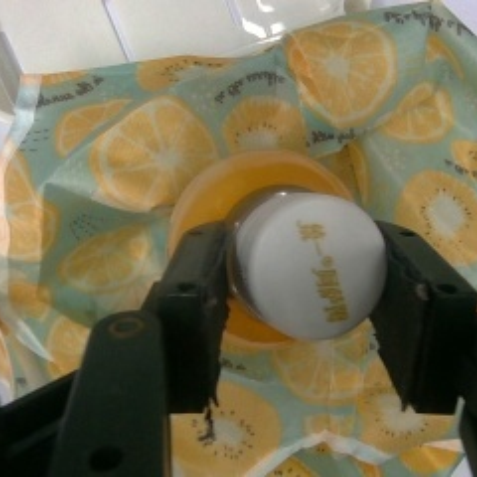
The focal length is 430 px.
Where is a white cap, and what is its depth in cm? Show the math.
Location: (309, 241)
Opposite edges: (239, 266), (384, 266)
Size in pixels = 384 − 239 = 145 px
Actual size ≈ 3.1 cm
Depth = focal length × actual size / size in pixels = 430 × 3.1 / 145 = 9.2 cm
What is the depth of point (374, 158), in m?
0.212
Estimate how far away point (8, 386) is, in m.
0.224
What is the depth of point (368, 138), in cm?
21.1
